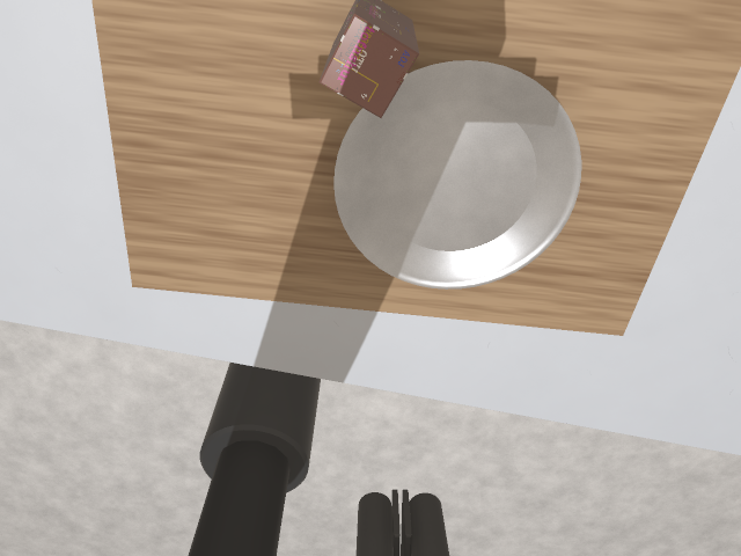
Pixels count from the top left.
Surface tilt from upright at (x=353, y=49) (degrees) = 90
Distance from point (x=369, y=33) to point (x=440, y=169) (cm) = 12.8
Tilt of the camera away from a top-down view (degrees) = 33
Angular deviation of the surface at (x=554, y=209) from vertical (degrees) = 66
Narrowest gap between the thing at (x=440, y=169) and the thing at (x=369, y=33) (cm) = 0.5
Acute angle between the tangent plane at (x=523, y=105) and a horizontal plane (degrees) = 23
